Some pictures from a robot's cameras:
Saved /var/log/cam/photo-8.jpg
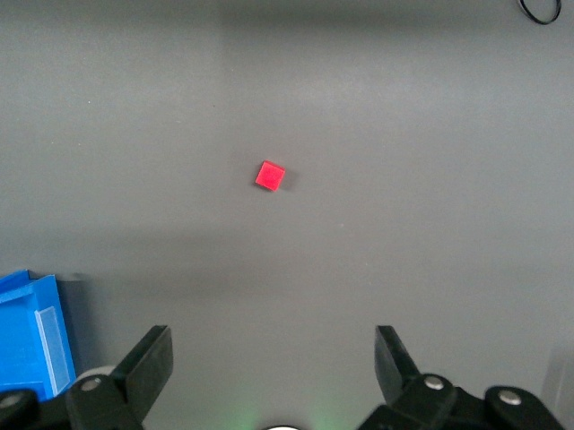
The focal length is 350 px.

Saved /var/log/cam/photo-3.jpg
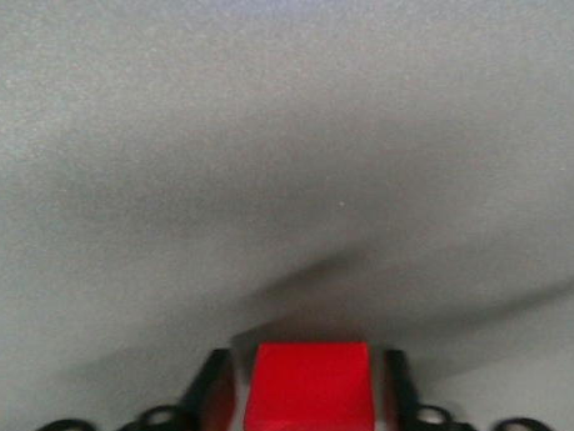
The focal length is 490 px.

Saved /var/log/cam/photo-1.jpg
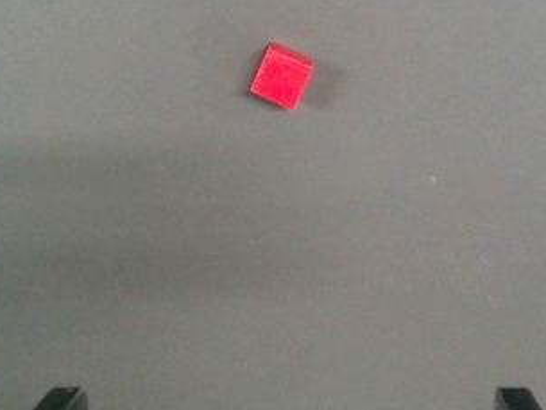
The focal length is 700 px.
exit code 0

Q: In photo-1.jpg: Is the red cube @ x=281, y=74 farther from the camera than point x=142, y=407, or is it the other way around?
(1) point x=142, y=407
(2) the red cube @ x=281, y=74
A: 1
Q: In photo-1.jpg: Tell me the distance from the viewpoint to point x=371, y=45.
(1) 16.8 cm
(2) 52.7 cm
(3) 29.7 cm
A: 2
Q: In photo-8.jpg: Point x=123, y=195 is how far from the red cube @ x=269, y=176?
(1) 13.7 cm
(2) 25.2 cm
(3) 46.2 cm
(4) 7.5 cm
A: 2
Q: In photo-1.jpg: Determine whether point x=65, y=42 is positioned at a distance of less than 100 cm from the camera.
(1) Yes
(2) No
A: 1
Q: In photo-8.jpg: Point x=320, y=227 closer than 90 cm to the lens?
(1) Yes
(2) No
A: 1
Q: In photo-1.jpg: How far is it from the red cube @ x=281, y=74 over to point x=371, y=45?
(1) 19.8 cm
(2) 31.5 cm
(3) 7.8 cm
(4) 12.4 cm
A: 3
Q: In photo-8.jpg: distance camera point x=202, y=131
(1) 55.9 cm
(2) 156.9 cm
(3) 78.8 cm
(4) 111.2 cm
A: 1
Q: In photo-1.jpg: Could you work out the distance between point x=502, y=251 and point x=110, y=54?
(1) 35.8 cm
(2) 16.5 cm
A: 1
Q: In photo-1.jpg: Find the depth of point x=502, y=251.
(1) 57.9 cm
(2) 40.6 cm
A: 1
